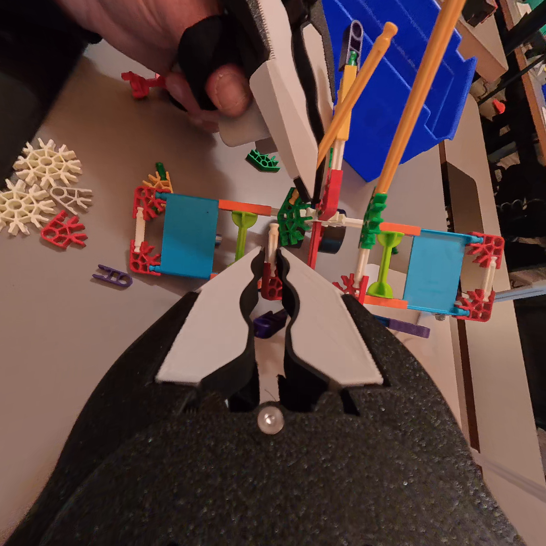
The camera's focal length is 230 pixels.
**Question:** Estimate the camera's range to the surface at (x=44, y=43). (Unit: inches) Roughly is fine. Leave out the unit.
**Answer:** 7

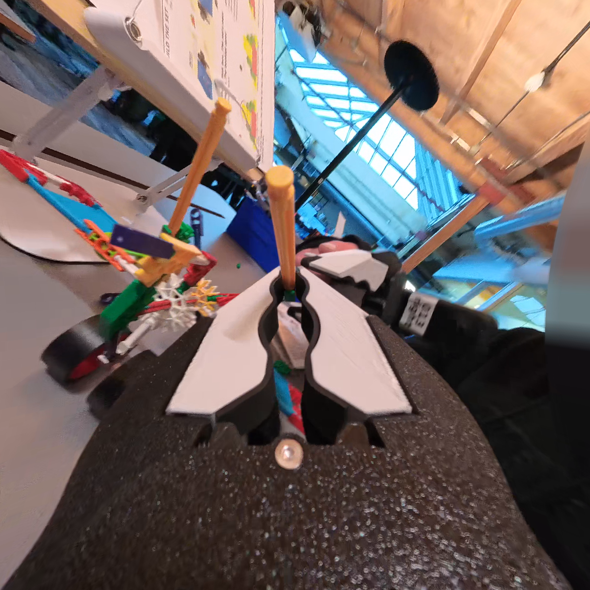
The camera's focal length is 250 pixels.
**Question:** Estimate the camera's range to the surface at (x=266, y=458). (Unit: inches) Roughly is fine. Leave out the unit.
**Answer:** 2

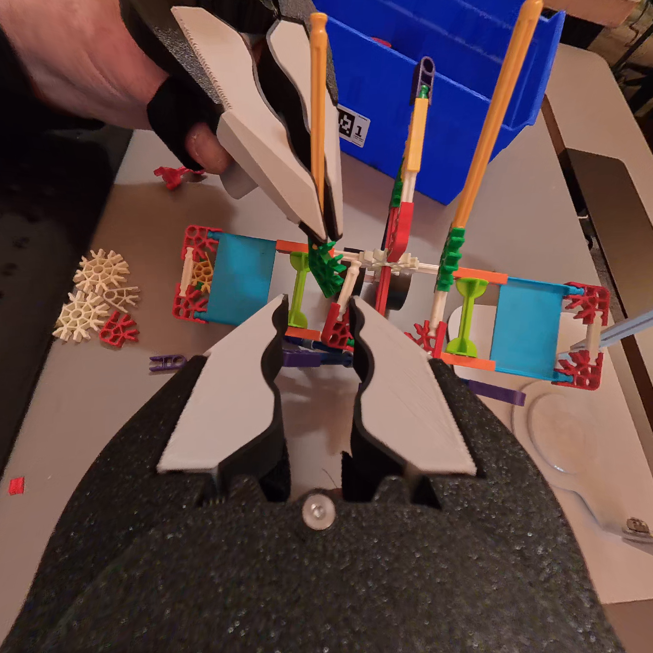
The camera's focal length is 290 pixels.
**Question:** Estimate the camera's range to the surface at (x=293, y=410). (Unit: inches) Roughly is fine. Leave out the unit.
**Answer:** 8

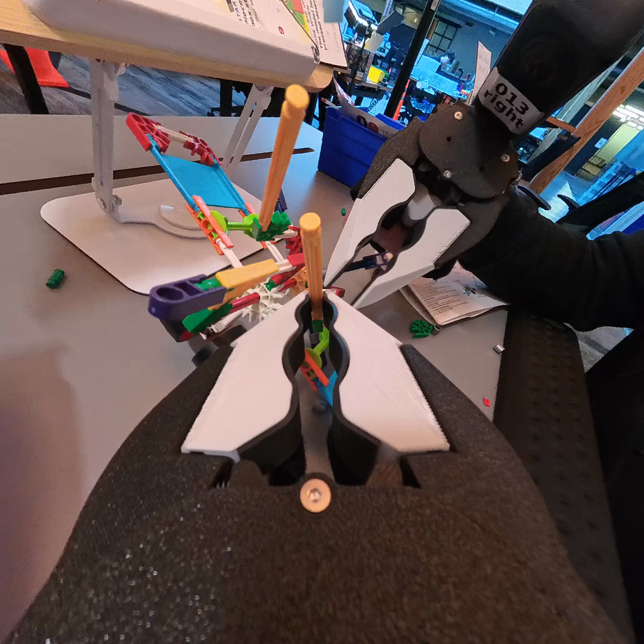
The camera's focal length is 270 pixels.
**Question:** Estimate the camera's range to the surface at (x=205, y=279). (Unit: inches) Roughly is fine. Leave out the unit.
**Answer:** 4

